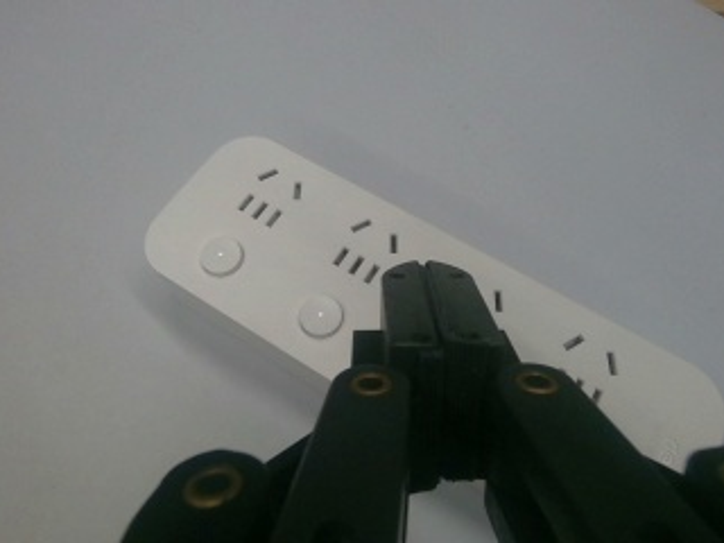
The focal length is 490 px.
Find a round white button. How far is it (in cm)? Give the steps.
Position in the image: (322, 313)
Opposite edges: (299, 316), (342, 316)
Size in the image = 342 - 299 = 43 px
Physical size ~ 1.4 cm
Depth = focal length * physical size / size in the image = 490 * 1.4 / 43 = 16.0 cm
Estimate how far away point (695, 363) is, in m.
0.193
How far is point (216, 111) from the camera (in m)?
0.238
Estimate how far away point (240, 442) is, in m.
0.177
